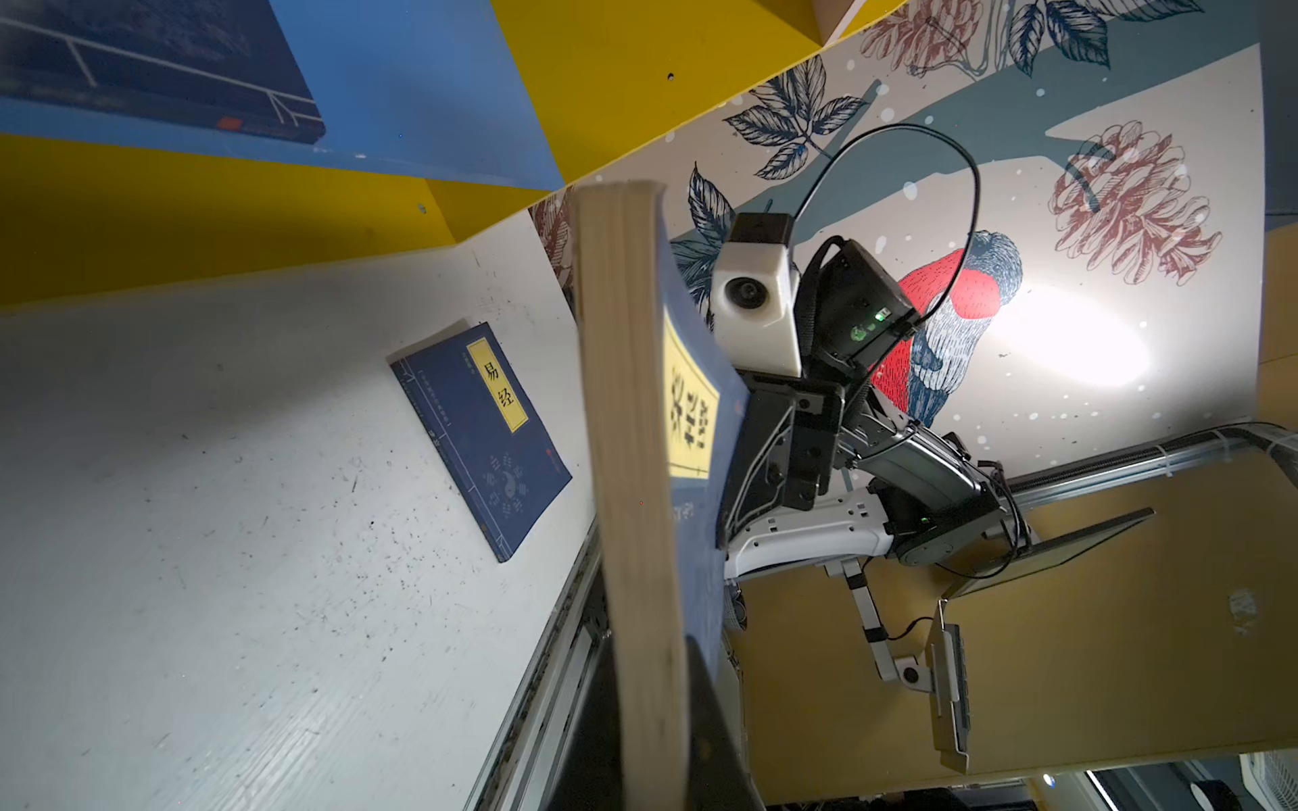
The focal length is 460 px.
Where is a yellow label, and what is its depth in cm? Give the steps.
Position in the image: (480, 350)
Edge pixels: (475, 341), (520, 426)
Size in the image = sqrt((520 - 475)^2 + (426 - 341)^2) = 96 px
Physical size ≈ 9.3 cm
Distance from the camera = focal length * physical size / size in the image = 460 * 9.3 / 96 = 44.6 cm
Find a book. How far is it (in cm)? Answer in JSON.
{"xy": [642, 373], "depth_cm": 6.2}
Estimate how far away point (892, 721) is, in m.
1.055
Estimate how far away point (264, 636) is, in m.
0.225
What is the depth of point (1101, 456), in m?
0.751
